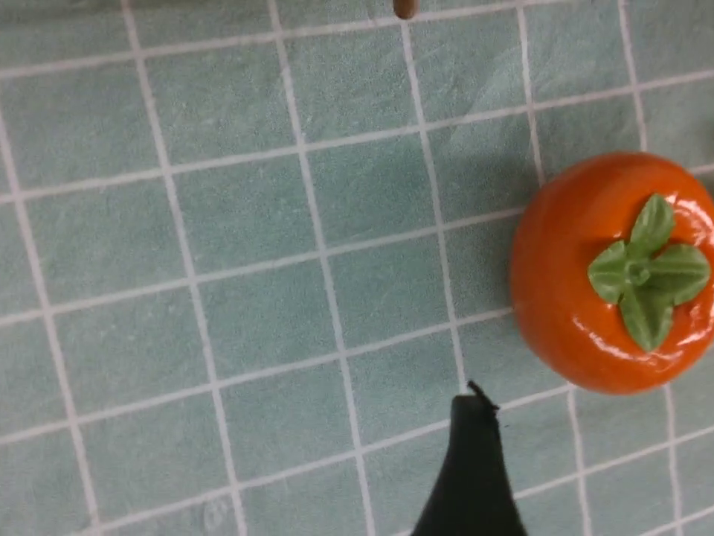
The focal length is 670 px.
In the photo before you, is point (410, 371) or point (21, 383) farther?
point (410, 371)

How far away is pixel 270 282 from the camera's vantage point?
0.823 ft

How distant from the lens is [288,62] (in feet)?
0.811

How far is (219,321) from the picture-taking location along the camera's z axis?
0.811 feet

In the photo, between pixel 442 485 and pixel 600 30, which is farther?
pixel 600 30

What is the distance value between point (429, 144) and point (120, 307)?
0.129 metres

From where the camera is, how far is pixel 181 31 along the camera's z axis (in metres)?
0.238

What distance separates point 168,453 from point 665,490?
220mm

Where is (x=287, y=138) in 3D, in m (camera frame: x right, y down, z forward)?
(-0.025, -0.048, 0.249)

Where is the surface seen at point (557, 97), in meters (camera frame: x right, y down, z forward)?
(0.082, -0.070, 0.274)

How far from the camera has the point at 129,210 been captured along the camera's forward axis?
0.780 feet

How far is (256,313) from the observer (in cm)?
25.0

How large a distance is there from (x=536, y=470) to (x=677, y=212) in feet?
0.415

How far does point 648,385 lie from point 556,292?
47 millimetres

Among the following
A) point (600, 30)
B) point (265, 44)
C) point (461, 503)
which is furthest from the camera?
point (600, 30)

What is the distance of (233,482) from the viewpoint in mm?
252

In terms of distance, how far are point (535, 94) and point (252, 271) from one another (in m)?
0.134

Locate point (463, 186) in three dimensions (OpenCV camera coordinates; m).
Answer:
(0.043, -0.033, 0.267)

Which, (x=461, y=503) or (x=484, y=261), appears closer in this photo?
(x=461, y=503)

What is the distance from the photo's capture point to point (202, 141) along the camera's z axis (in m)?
0.242

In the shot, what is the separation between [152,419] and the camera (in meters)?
0.243

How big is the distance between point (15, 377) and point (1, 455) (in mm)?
26

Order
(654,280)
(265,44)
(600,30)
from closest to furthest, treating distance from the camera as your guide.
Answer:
(654,280) < (265,44) < (600,30)
